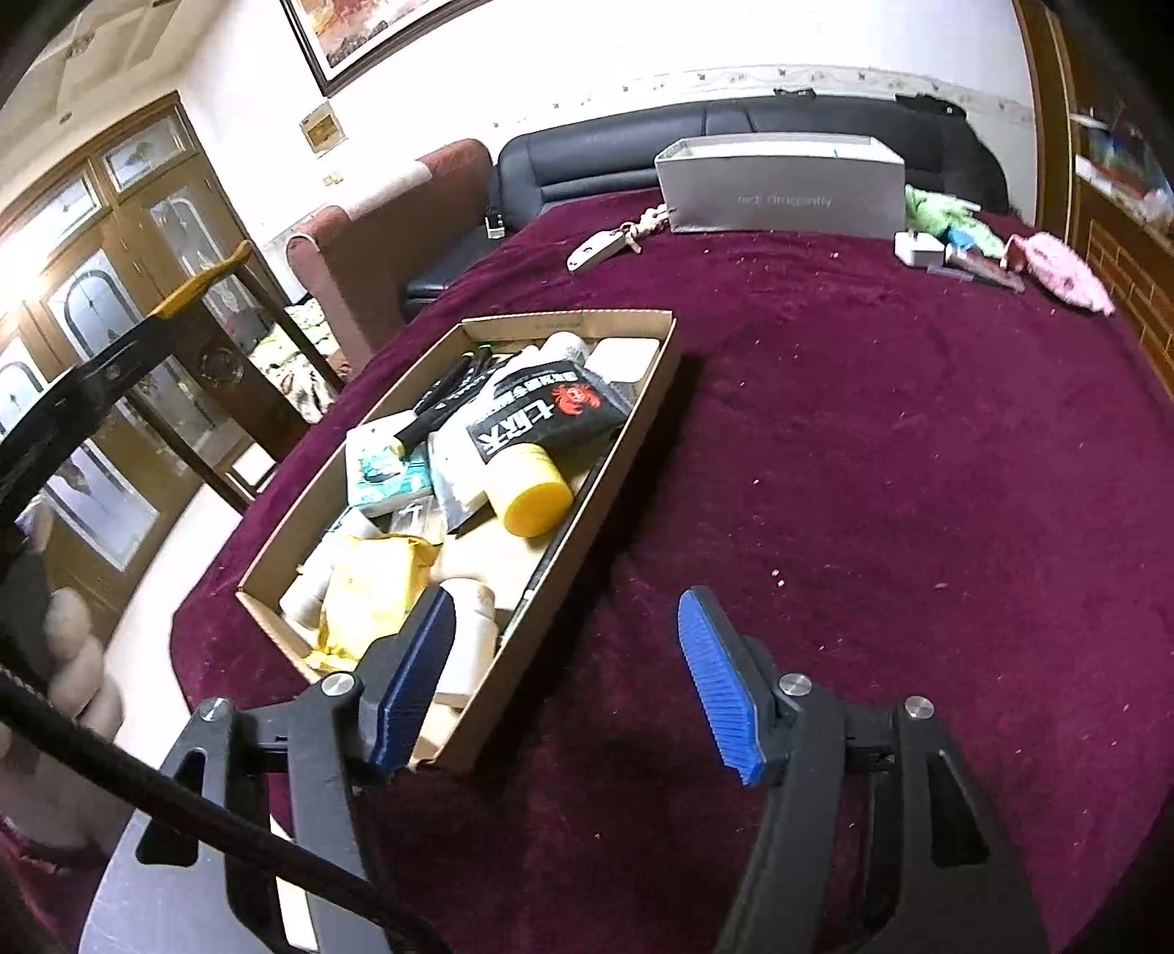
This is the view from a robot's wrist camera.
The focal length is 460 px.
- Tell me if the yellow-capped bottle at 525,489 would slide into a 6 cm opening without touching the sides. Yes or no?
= yes
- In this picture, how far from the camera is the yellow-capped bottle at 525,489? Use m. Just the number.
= 0.227
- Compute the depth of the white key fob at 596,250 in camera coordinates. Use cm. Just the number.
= 46.7
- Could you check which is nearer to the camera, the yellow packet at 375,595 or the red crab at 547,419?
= yellow packet
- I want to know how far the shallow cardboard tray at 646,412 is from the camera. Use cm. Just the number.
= 26.6
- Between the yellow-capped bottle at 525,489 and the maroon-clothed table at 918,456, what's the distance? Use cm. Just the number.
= 22.7
